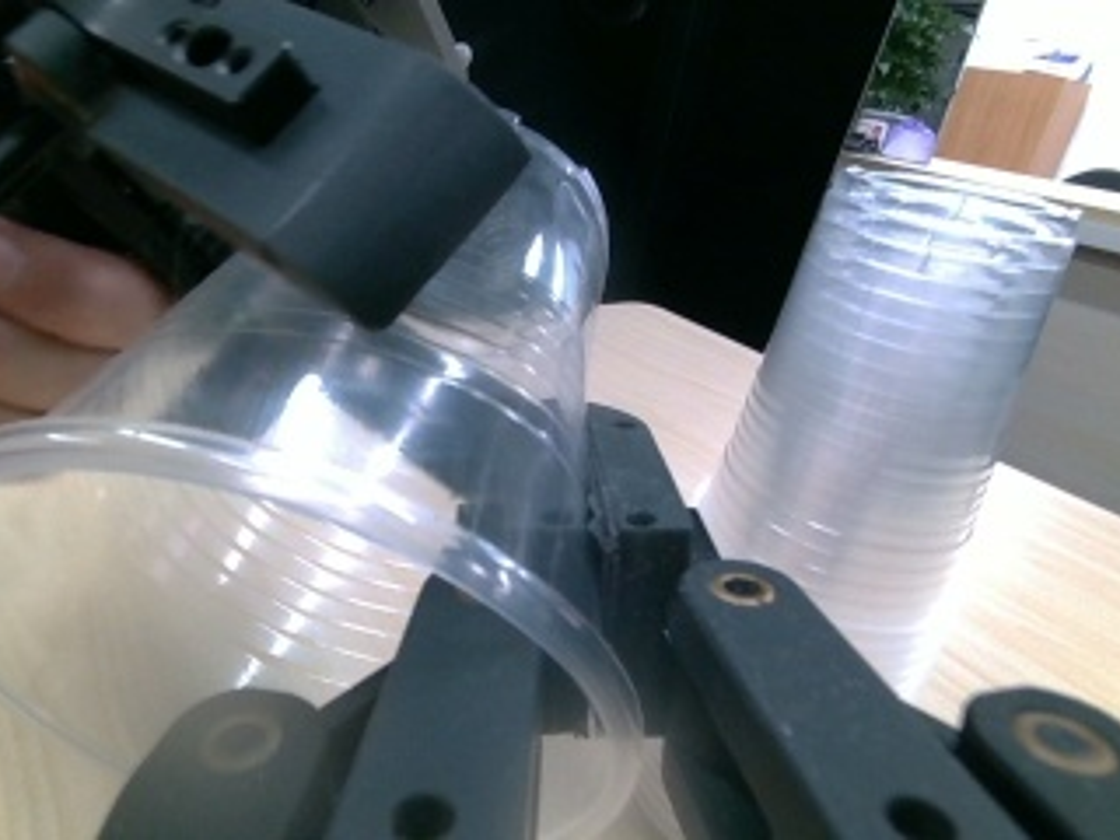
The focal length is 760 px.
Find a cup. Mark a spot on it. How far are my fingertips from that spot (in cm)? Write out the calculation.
Where the fingertips would meet: pixel (562, 463), depth ≈ 11.2 cm
Cup: pixel (841, 498), depth ≈ 17.2 cm
Forward = object depth − fingertip depth = 17.2 − 11.2 = 6.0 cm
Right of the fingertips ≈ 6.8 cm
Down from the fingertips ≈ 1.2 cm
Distance = √(forward² + right² + down²) = √(6.0² + 6.8² + 1.2²) = 9.1 cm
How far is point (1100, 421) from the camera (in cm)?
125.8
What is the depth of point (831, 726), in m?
0.054
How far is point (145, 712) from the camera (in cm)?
11.6
